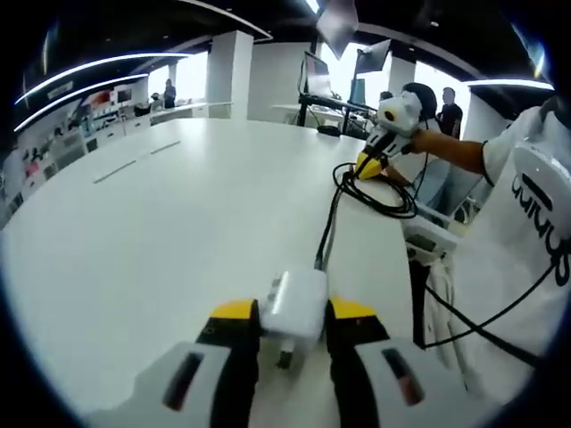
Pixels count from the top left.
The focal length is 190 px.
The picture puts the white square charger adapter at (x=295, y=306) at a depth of 9.3 cm.
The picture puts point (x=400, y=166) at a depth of 71.0 cm.
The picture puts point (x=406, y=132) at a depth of 27.7 cm.
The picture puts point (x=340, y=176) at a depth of 34.6 cm.
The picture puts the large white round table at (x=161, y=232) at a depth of 17.6 cm.
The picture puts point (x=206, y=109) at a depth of 263.2 cm.
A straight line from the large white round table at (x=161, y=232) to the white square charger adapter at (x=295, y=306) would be 17.3 cm long.
